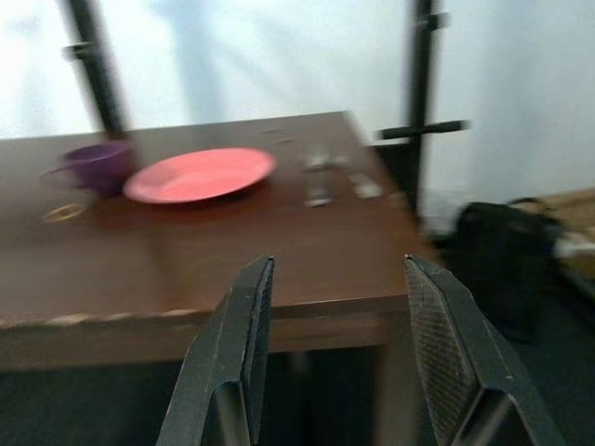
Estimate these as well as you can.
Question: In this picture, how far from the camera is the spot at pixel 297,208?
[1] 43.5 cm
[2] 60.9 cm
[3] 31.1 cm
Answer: 1

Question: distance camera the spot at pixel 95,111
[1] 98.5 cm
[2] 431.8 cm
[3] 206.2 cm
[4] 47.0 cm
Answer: 1

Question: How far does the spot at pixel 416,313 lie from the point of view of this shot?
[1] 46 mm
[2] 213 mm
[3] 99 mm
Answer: 3

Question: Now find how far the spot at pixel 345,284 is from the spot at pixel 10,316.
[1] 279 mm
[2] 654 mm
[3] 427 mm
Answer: 1

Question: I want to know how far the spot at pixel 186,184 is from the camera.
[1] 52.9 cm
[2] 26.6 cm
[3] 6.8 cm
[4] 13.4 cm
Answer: 1

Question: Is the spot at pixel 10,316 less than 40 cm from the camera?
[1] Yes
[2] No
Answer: 1

